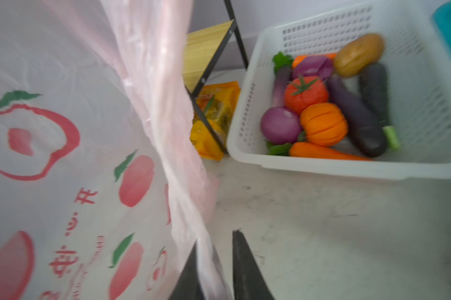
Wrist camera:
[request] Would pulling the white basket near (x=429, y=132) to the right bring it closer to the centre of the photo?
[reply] no
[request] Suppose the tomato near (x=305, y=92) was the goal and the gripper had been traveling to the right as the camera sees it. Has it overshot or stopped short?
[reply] stopped short
